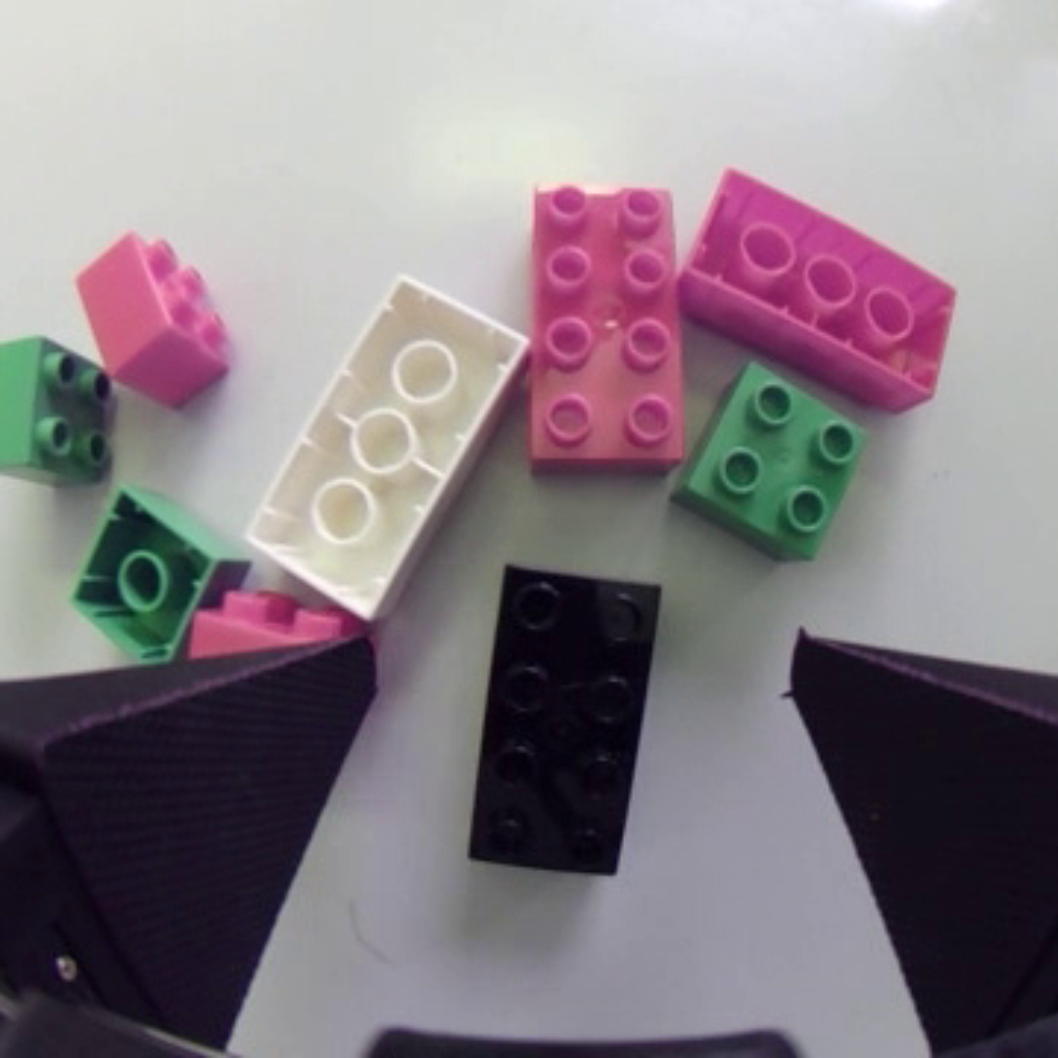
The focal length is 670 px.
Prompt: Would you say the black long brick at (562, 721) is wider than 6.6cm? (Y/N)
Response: N

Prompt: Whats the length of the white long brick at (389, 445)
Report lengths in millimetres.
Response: 63mm

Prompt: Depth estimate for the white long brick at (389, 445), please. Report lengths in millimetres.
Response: 130mm

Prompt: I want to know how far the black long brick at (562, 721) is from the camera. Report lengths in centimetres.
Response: 12.3cm

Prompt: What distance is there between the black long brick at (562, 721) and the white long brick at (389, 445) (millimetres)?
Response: 64mm

